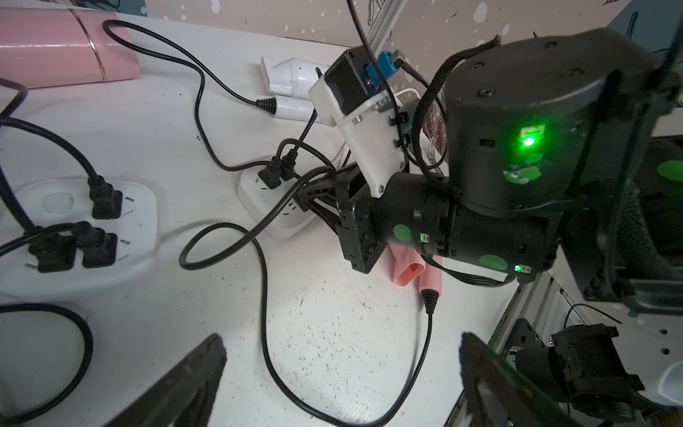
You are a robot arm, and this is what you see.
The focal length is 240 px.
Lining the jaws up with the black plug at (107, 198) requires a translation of one hundred ninety-seven millimetres to the left and four millimetres up.
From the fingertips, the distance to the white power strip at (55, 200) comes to two hundred seventy-one millimetres.
